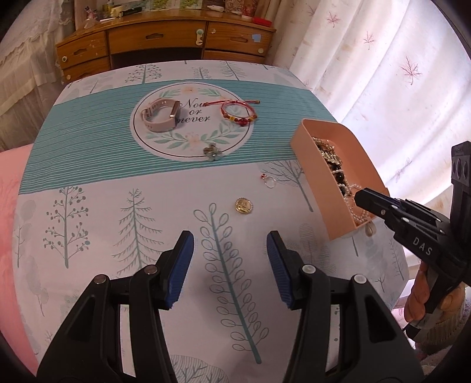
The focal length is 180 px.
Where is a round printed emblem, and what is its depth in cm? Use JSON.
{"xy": [191, 124], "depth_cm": 26.3}
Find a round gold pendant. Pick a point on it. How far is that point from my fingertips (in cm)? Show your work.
Where the fingertips would meet: at (230, 232), depth ≈ 13.1 cm
Round gold pendant: at (244, 205), depth ≈ 20.8 cm
Forward = object depth - fingertip depth = 20.8 - 13.1 = 7.7 cm
Right of the fingertips ≈ 1.6 cm
Down from the fingertips ≈ -1.1 cm
Distance = √(forward² + right² + down²) = √(7.7² + 1.6² + (-1.1)²) = 7.9 cm
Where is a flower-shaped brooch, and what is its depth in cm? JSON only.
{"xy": [212, 151], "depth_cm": 22.6}
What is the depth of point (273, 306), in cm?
15.7
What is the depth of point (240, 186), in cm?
22.3
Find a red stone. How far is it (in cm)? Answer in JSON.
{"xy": [268, 181], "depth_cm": 23.6}
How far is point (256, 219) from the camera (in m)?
0.205
